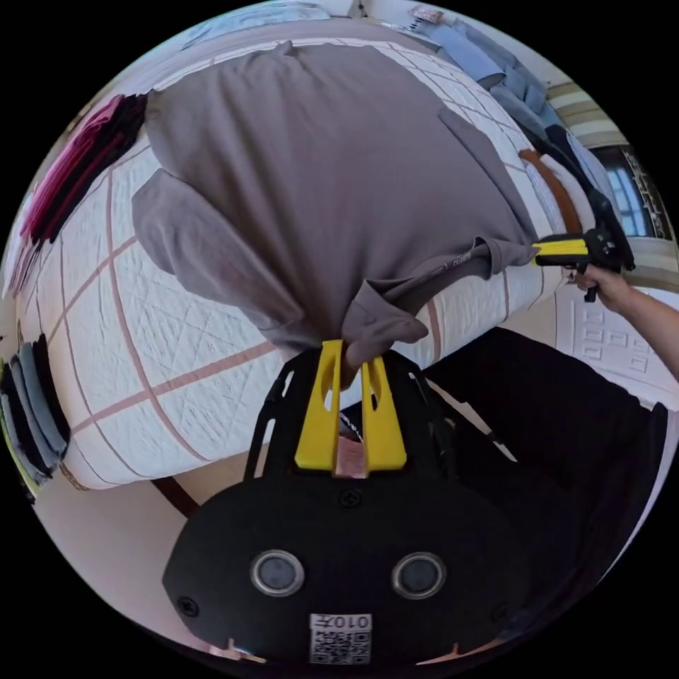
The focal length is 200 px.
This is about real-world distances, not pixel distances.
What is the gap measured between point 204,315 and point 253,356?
0.130 meters

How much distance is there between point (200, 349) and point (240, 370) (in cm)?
9.4

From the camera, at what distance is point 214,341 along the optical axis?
1.136 ft

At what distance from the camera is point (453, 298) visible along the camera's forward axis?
17.24 inches

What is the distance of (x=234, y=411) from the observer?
38.5 centimetres

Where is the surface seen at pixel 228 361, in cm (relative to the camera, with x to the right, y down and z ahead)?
(-23.2, 3.1, 36.1)

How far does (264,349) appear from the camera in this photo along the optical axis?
1.237ft

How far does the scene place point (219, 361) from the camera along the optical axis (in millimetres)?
356

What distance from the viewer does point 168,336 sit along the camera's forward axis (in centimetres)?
31.5

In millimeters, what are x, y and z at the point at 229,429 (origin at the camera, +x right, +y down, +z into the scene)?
(-265, 194, 392)

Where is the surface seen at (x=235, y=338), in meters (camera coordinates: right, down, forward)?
(-0.212, -0.014, 0.357)

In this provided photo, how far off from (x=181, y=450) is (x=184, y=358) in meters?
0.262

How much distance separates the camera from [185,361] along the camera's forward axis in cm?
33.4

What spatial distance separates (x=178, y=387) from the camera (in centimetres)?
33.7

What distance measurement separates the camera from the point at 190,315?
1.059 feet

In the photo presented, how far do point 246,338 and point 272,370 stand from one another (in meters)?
0.083
